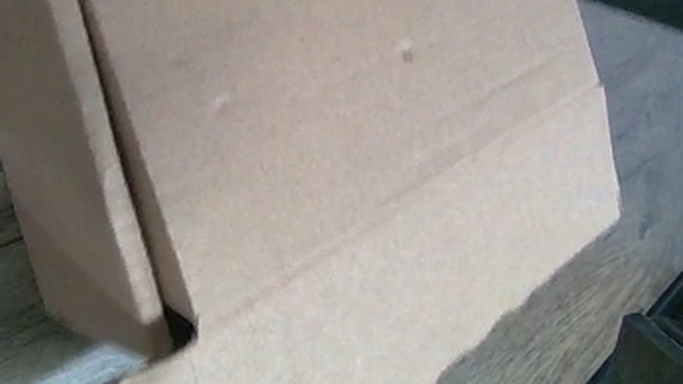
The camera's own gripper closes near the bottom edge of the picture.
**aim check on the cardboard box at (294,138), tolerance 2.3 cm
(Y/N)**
Y.

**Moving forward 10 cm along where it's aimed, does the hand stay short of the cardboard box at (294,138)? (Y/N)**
N.

